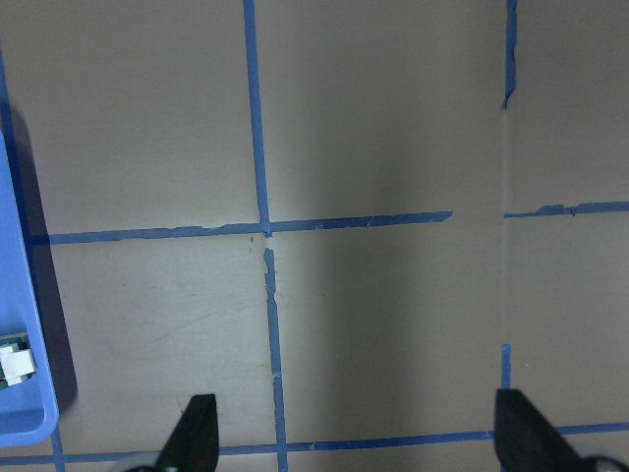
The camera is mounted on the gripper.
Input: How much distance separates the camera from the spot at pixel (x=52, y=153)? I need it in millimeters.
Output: 441 millimeters
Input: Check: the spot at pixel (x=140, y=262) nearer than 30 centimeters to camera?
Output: no
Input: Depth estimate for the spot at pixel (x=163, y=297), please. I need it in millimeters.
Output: 465 millimeters
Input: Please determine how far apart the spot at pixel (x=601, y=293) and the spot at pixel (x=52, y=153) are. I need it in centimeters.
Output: 56.7 centimeters
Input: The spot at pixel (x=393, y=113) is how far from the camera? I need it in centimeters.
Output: 43.8 centimeters
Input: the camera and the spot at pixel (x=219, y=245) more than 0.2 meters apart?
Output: yes
